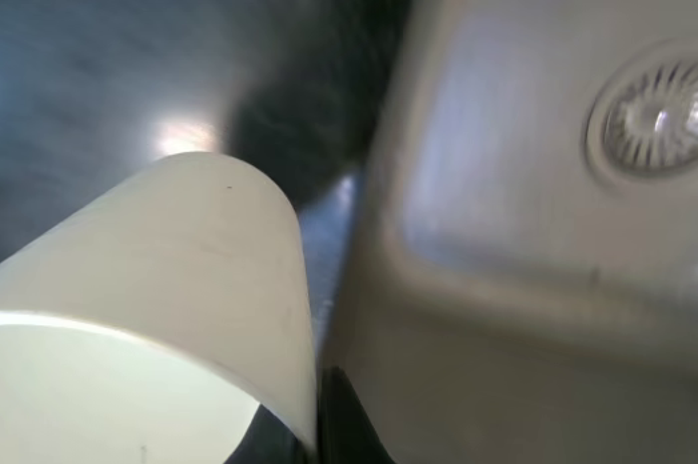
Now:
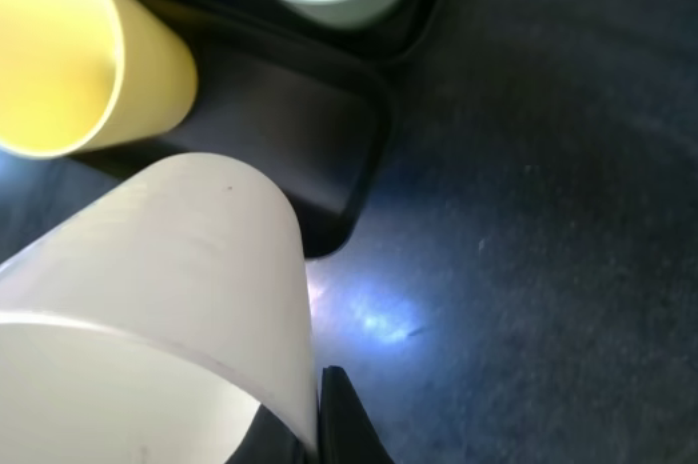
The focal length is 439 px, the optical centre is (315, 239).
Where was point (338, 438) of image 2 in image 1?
on the gripper
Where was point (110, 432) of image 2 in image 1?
moved
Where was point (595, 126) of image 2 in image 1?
out of view
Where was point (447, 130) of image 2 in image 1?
out of view
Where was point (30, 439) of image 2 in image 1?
moved
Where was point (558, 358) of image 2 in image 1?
out of view
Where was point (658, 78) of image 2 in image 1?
out of view
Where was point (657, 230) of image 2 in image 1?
out of view
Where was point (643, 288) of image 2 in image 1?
out of view
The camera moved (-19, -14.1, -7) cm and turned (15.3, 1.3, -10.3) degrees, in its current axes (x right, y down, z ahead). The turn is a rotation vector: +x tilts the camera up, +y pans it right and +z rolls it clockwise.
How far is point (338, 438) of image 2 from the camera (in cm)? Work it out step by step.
Same point in image 1: it moves with the camera, so can't triangulate
Estimated depth: about 7.2 cm
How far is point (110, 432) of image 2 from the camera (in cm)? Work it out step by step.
Same point in image 1: it moved, so can't triangulate
Estimated depth: about 9.4 cm
